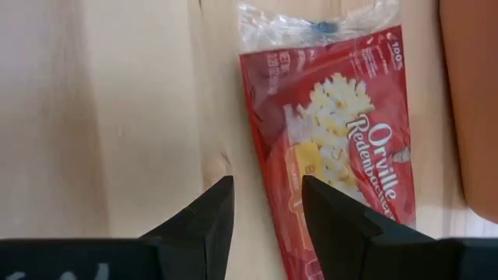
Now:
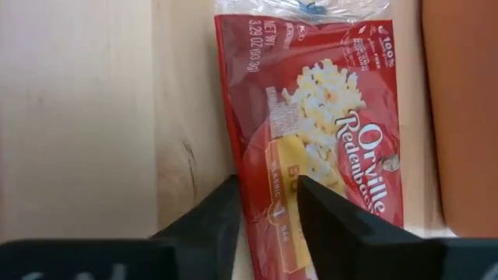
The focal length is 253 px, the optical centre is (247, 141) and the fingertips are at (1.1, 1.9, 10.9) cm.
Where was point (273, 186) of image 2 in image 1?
[293, 183]
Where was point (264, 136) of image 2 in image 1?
[283, 144]
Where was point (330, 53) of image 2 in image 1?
[339, 67]
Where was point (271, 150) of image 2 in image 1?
[290, 155]
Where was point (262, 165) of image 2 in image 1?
[283, 167]
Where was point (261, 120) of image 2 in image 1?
[281, 132]
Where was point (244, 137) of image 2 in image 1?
[267, 146]
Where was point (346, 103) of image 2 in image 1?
[356, 108]
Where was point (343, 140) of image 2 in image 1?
[354, 140]
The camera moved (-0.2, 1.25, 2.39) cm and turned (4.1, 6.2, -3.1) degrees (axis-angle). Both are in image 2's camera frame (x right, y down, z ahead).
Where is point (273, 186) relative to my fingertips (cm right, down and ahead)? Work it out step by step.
Same point in image 1: (293, 183)
Lens distortion: small
Corrected for the turn = (293, 183) rotated by (-4.1, -6.2, 3.1) degrees = (263, 203)
Parallax in y = 203 − 186 = 17 px
Pixels from centre = 203 − 141 = 62 px
Depth = (focal length × move down − pixels from centre × move ahead) ÷ parallax = (253 × 1.25 − 62 × 2.39) ÷ 17 = (316.25 − 148.18) ÷ 17 = 168.07 ÷ 17 = 9.9 cm
Right of the camera = (x − centre x) × depth ÷ focal length = (273 − 247) × 9.9 ÷ 253 = 1.0 cm
Down from the camera = (y − centre y) × depth ÷ focal length = (186 − 141) × 9.9 ÷ 253 = 1.8 cm
From the fingertips = (right, down, depth) − fingertips = (1.0, 1.8, 9.9) − (1.1, 1.9, 10.9) = (-0.1, -0.1, -1.0) cm
Would the fingertips close on that exact spot? yes
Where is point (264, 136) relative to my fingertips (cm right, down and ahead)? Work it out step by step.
Same point in image 1: (283, 144)
Lens distortion: small
Corrected for the turn = (283, 144) rotated by (-4.1, -6.2, 3.1) degrees = (255, 163)
Parallax in y = 163 − 136 = 27 px
Pixels from centre = 163 − 141 = 22 px
Depth = (focal length × move down − pixels from centre × move ahead) ÷ parallax = (253 × 1.25 − 22 × 2.39) ÷ 27 = (316.25 − 52.58) ÷ 27 = 263.67 ÷ 27 = 9.8 cm
Right of the camera = (x − centre x) × depth ÷ focal length = (264 − 247) × 9.8 ÷ 253 = 0.7 cm
Down from the camera = (y − centre y) × depth ÷ focal length = (136 − 141) × 9.8 ÷ 253 = -0.2 cm
From the fingertips = (right, down, depth) − fingertips = (0.7, -0.2, 9.8) − (1.1, 1.9, 10.9) = (-0.4, -2.1, -1.1) cm
Would the fingertips close on that exact spot? no
